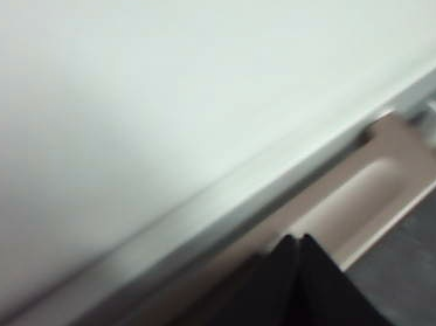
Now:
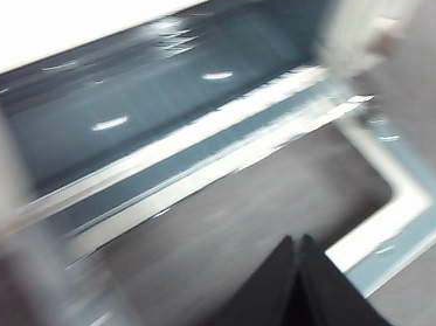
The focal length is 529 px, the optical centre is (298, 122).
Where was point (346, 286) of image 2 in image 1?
on the gripper
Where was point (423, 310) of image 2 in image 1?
out of view
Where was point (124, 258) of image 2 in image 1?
out of view
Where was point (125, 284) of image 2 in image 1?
out of view
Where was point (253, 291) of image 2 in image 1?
on the gripper
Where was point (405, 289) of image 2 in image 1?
out of view
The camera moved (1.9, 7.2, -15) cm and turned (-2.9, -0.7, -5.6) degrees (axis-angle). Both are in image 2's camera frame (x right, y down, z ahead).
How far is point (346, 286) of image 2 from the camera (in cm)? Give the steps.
Same point in image 1: it moves with the camera, so can't triangulate
Depth ≈ 9.3 cm
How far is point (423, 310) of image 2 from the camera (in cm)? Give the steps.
Same point in image 1: out of view, so can't triangulate
Depth ≈ 41.6 cm
